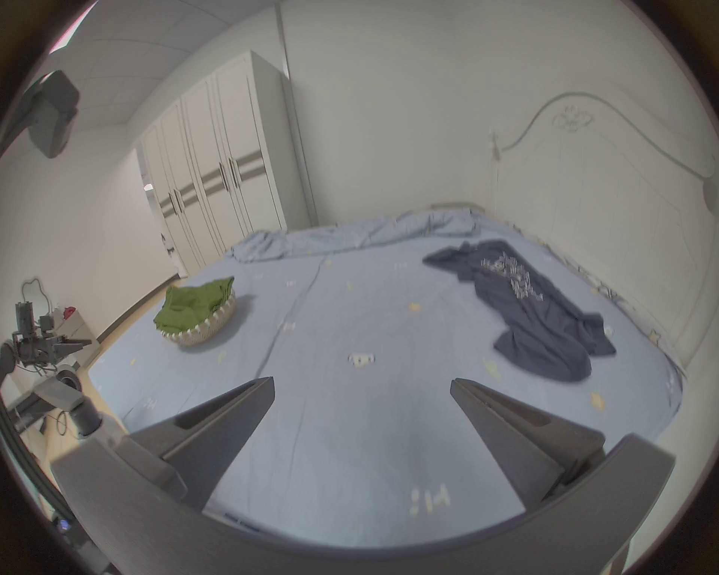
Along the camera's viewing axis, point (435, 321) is 16.5 in out.
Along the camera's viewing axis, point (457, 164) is 58.1 in out.
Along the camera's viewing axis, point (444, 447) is 7.8 in out.
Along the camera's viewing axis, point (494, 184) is 40.7 in out.
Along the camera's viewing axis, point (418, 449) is 8.1 in out.
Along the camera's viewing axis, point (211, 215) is 57.4 in out.
